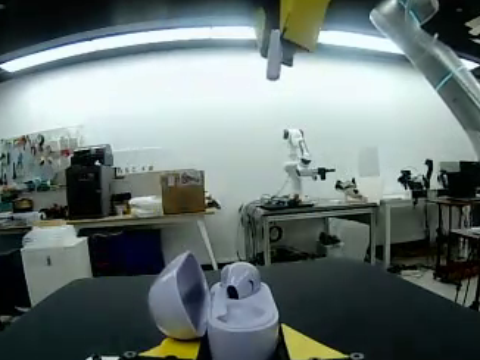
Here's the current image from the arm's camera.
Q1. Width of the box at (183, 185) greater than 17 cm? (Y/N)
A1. Y

